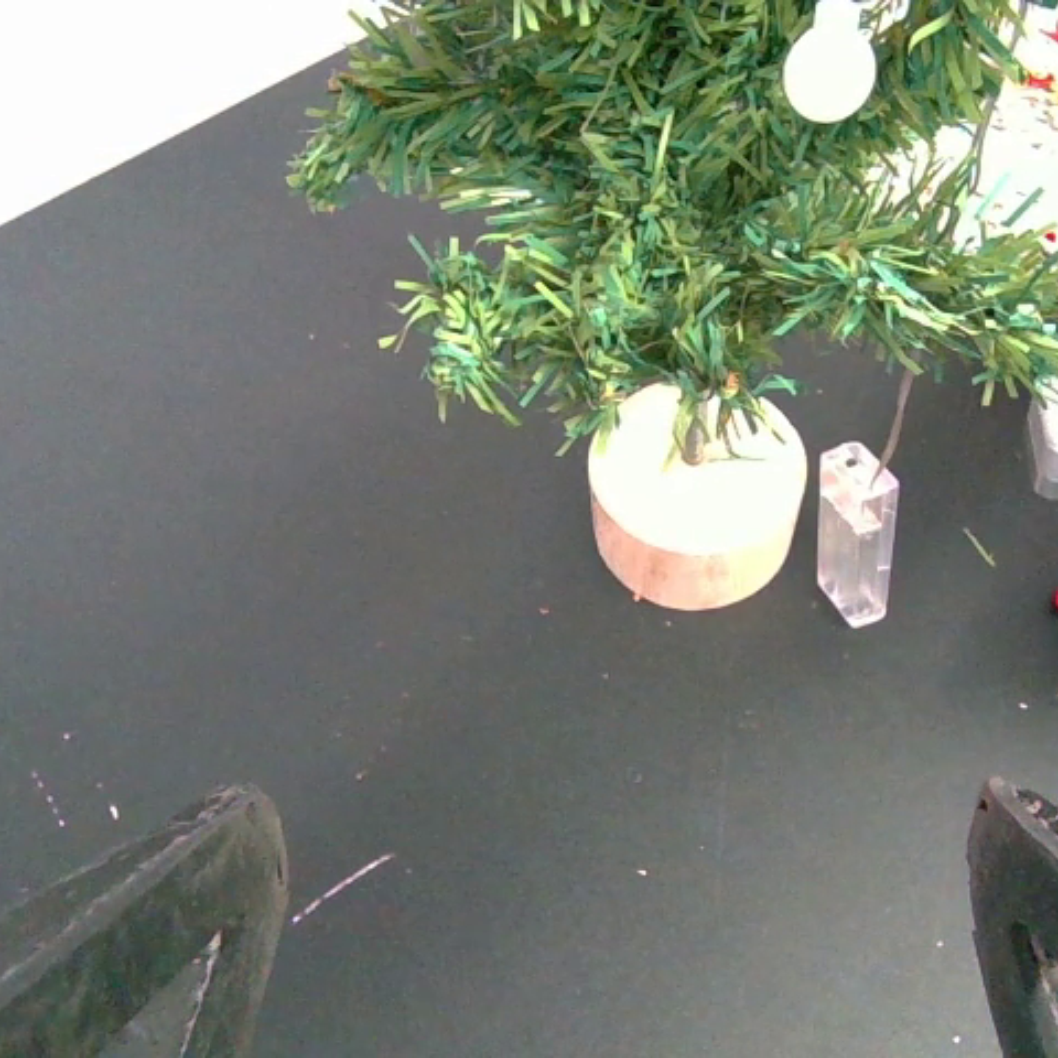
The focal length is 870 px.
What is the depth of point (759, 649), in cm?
37.9
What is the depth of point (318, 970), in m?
0.32
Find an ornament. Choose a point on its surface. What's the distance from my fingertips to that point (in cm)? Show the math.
Where the fingertips would meet: pixel (632, 835), depth: about 9.6 cm
Ornament: pixel (832, 67), depth: about 14.5 cm
Ahead = object depth - fingertip depth = 14.5 - 9.6 = 4.9 cm
Right of the fingertips: about 3.4 cm
Down from the fingertips: about -11.2 cm
Total distance = sqrt(ahead^2 + right^2 + down^2) = sqrt(4.9^2 + 3.4^2 + (-11.2)^2) = 12.7 cm
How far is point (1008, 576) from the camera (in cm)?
39.6
